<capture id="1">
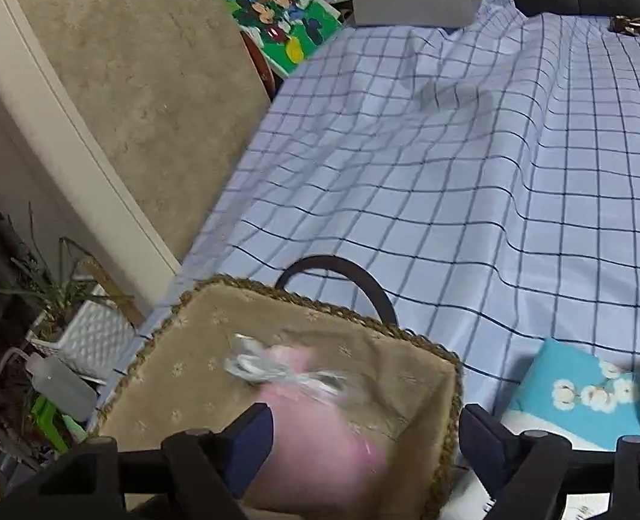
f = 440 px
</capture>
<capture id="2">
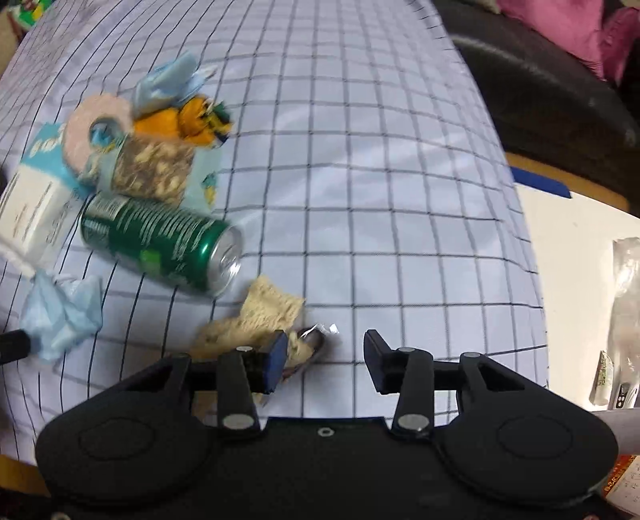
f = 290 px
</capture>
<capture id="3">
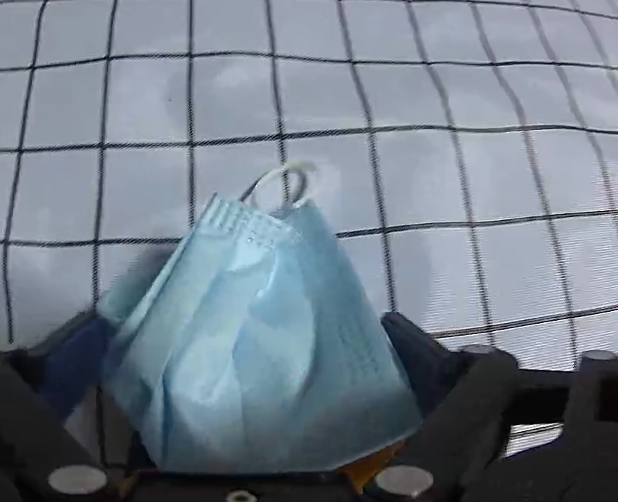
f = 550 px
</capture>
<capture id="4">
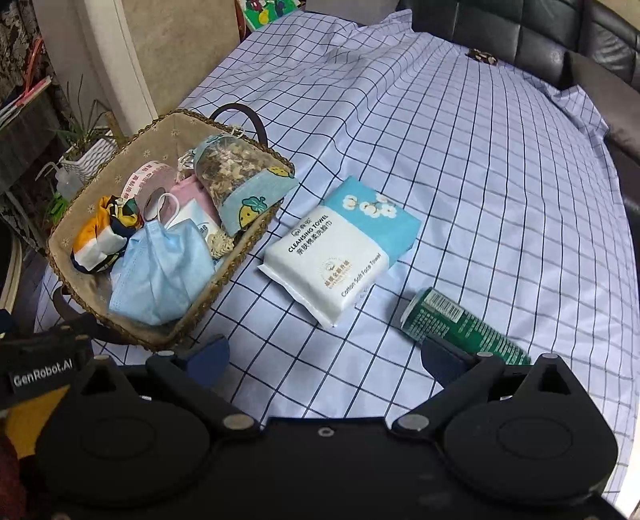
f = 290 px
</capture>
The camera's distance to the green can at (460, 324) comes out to 10.4 inches.
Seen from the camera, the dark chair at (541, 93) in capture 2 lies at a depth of 21.0 inches.
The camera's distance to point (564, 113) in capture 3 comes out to 8.7 inches.
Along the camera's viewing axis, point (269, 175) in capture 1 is 22.1 inches out.
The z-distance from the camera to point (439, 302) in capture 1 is 13.3 inches.
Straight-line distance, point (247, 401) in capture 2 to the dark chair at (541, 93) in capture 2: 34.6 inches.
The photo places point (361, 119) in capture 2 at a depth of 10.6 inches.
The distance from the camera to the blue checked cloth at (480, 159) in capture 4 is 16.1 inches.
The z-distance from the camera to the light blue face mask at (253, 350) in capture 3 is 4.7 inches.
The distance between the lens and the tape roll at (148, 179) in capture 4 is 9.8 inches.
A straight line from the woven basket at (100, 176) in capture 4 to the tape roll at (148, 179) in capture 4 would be 2.5 inches long.
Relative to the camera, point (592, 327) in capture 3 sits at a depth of 7.3 inches.
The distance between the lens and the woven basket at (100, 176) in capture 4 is 9.4 inches.
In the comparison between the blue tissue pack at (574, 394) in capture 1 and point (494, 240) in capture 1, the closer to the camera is the blue tissue pack at (574, 394) in capture 1.
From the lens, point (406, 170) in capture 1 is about 18.0 inches away.
